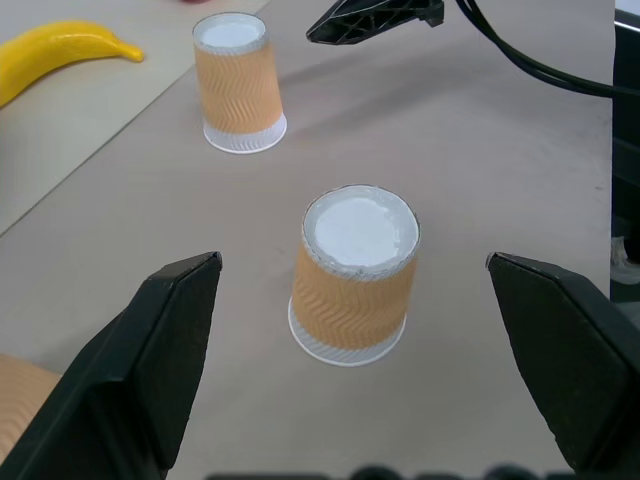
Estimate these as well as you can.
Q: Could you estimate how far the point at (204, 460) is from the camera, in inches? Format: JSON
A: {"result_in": 7.5}
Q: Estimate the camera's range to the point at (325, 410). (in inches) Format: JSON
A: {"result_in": 8.0}
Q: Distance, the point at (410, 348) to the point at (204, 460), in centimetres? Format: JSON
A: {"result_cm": 12.1}
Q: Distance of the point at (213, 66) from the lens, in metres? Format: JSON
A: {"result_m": 0.275}
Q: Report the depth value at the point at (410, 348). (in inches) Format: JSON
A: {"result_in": 8.8}
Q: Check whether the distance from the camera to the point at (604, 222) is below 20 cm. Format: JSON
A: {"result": false}
